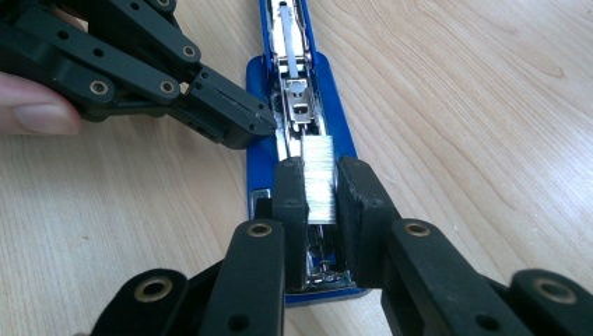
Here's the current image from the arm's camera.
The vector from the staple strip located at (x=319, y=181) to pixel (x=386, y=220) has a length of 28 mm.
The distance between the lens and pixel (x=48, y=165) is 156 mm.
In this photo, of pixel (x=281, y=300) and the staple strip located at (x=319, y=181), the more distant one is the staple strip located at (x=319, y=181).
From where the picture was taken, pixel (x=386, y=220) is about 73 mm away.
